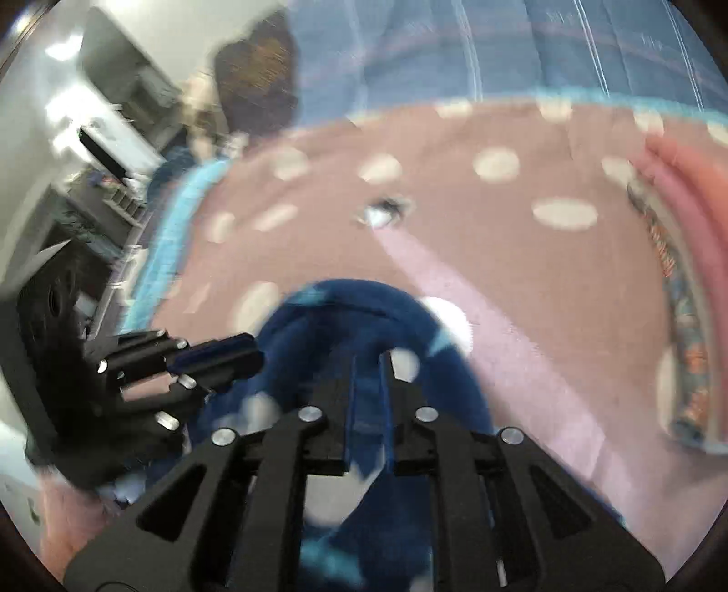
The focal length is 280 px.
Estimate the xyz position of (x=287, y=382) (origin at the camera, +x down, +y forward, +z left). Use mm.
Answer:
(67, 193, 56)

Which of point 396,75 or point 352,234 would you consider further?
point 396,75

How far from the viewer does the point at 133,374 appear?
0.104 metres

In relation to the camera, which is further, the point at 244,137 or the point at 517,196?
the point at 244,137

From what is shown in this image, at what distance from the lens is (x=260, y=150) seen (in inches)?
23.54

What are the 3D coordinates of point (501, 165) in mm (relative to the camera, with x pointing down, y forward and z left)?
(-169, 326, -187)

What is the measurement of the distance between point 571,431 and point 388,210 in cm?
29.5

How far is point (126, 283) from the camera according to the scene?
2.057 ft

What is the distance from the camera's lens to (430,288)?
0.219m

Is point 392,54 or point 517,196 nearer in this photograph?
point 517,196

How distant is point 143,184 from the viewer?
7.329 feet

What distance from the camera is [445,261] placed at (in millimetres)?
231

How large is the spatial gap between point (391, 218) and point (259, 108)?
89.6 cm

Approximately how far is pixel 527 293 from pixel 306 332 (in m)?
0.167

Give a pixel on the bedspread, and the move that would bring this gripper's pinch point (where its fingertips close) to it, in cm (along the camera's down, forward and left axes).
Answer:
(501, 255), offset (-6.5, 8.1, -11.1)

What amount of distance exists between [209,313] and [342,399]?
0.386m

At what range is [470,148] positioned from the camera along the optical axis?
374 mm

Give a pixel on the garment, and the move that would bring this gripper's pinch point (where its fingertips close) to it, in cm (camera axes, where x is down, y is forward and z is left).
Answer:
(341, 319), offset (-1.5, 7.9, 1.8)

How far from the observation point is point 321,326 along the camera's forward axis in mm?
212
